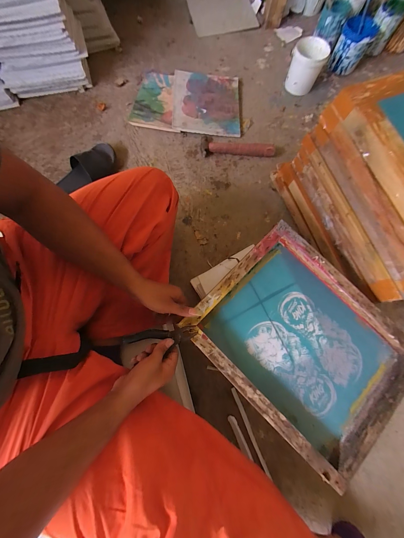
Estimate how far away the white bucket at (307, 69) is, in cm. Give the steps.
Edges: (320, 37), (288, 92)
Real size: about 24.5 cm
Size in the image = sqrt((320 - 288)^2 + (92 - 37)^2) = 64 px
Focal length: about 210 px
Depth = focal length * real size / size in the image = 210 * 24.5 / 64 = 80.4 cm
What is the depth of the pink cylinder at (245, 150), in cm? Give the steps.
Edges: (207, 146), (276, 151)
Real size: about 24.7 cm
Size in the image = sqrt((276 - 207)^2 + (151 - 146)^2) = 69 px
Depth = focal length * real size / size in the image = 210 * 24.7 / 69 = 75.2 cm
